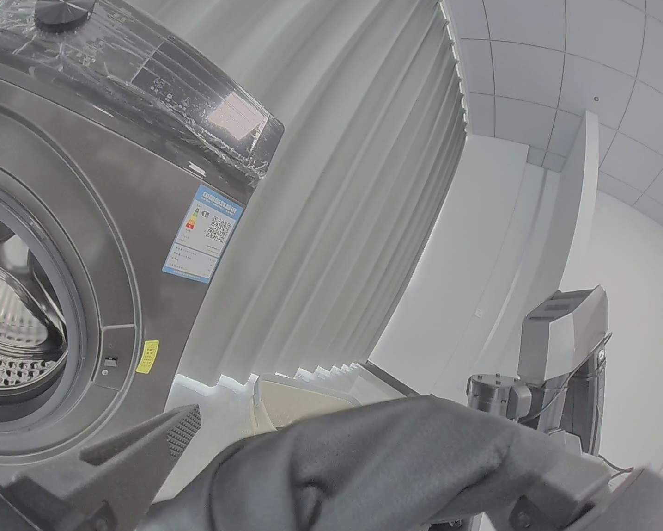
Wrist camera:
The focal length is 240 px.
Please tell me the depth of the spot at pixel (212, 447) as seen from the camera. Answer: 60.2 centimetres
Camera-to-spot at pixel (115, 392) range? Answer: 21.8 centimetres
Which has more distance from the camera: the spot at pixel (361, 164) or the spot at pixel (332, 363)? Answer: The spot at pixel (332, 363)
The spot at pixel (237, 95) is less than 10 centimetres from camera, true? (yes/no) Answer: No
Please compute the straight-line distance between the spot at pixel (509, 180) and the spot at pixel (361, 164). Answer: 211.9 centimetres
How far away from the viewer does the spot at pixel (353, 372) sit? Answer: 210.8 centimetres
What's the camera depth reading for the spot at pixel (509, 180)? Answer: 221.4 centimetres
How far is it from the spot at pixel (237, 95) over to the spot at pixel (212, 447)? Answer: 92.6 centimetres
